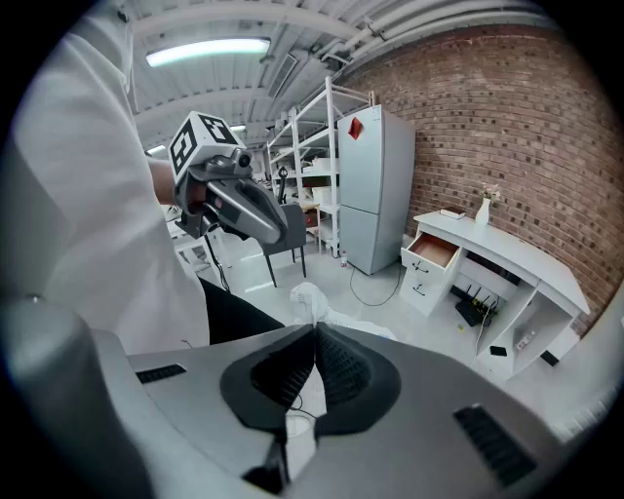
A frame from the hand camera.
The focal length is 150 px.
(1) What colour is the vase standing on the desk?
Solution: The vase is white.
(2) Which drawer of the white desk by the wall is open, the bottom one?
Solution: No, the top one is open.
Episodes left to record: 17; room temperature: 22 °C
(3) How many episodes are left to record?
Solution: 17 episodes
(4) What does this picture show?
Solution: A fisheye view past dark gripper jaws shows a person in white holding another gripper-like device in a room with a fridge, metal shelves, a desk and a brick wall.
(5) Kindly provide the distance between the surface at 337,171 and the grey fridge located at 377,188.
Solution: 2.1 feet.
